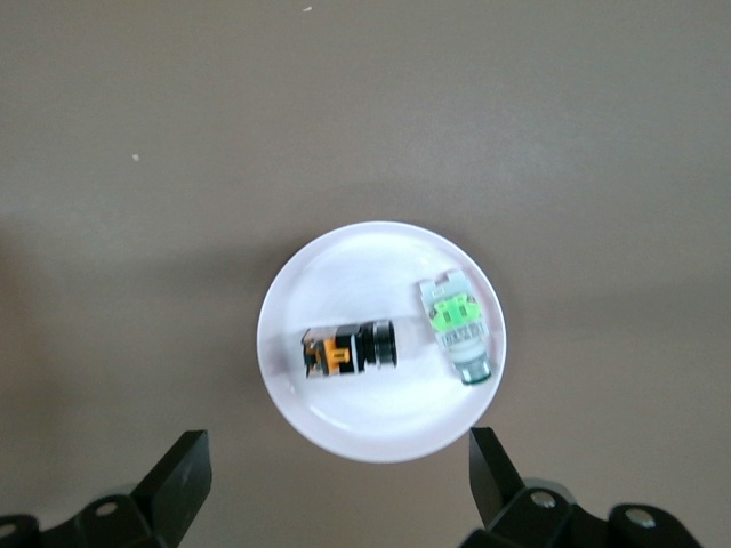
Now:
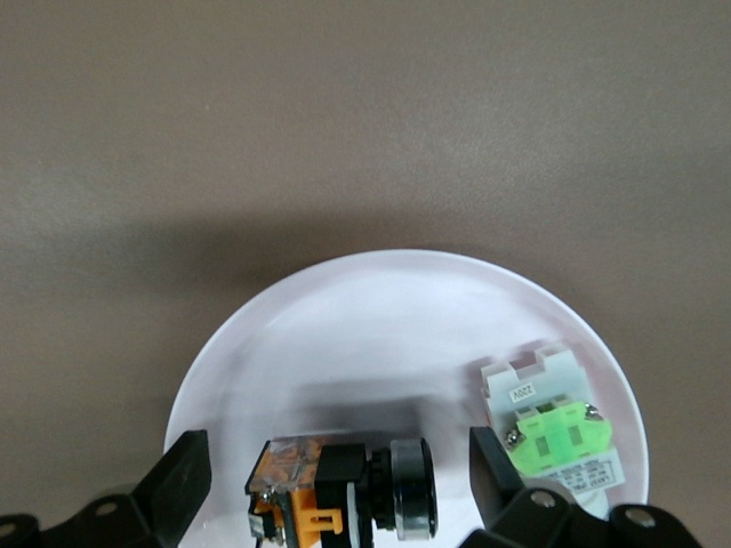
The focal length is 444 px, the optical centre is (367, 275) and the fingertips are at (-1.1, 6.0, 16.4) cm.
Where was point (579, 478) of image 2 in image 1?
[466, 333]
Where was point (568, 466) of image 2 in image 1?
[460, 326]
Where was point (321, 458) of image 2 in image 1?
[338, 329]
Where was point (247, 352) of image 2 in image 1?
[296, 282]
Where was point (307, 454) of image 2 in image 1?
[330, 329]
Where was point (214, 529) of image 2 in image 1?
[282, 377]
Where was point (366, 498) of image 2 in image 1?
[360, 343]
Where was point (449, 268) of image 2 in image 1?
[402, 232]
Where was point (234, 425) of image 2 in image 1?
[291, 322]
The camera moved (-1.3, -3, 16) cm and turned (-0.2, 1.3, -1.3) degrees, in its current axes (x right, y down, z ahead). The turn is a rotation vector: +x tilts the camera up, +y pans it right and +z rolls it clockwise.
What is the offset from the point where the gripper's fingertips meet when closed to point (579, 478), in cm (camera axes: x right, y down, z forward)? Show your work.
Same point in image 1: (466, 333)
Lens distortion: small
With the camera's turn undone = (466, 333) rotated by (0.2, -1.3, 1.3) degrees = (454, 333)
Parallax in y = 333 − 478 = -145 px
Pixels from centre = 333 − 275 = 58 px
Depth = (focal length × move down − pixels from centre × move ahead) ÷ parallax = (444 × (-3) − 58 × 16) ÷ (-145) = (-1332 − 928) ÷ (-145) = -2260 ÷ (-145) = 15.6 cm
Right of the camera = (x − centre x) × depth ÷ focal length = (579 − 367) × 15.6 ÷ 444 = 7.4 cm
Down from the camera = (y − centre y) × depth ÷ focal length = (478 − 275) × 15.6 ÷ 444 = 7.1 cm
From the fingertips = (right, down, depth) − fingertips = (7.4, 7.1, 15.6) − (-1.1, 6.0, 16.4) = (8.5, 1.1, -0.8) cm
Would the fingertips close on that exact spot? no
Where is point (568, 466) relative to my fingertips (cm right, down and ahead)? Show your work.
Same point in image 1: (460, 326)
Lens distortion: small
With the camera's turn undone = (460, 326) rotated by (0.2, -1.3, 1.3) degrees = (448, 326)
Parallax in y = 326 − 466 = -140 px
Pixels from centre = 326 − 275 = 51 px
Depth = (focal length × move down − pixels from centre × move ahead) ÷ parallax = (444 × (-3) − 51 × 16) ÷ (-140) = (-1332 − 816) ÷ (-140) = -2148 ÷ (-140) = 15.3 cm
Right of the camera = (x − centre x) × depth ÷ focal length = (568 − 367) × 15.3 ÷ 444 = 6.9 cm
Down from the camera = (y − centre y) × depth ÷ focal length = (466 − 275) × 15.3 ÷ 444 = 6.6 cm
From the fingertips = (right, down, depth) − fingertips = (6.9, 6.6, 15.3) − (-1.1, 6.0, 16.4) = (8.0, 0.6, -1.1) cm
Would the fingertips close on that exact spot? no
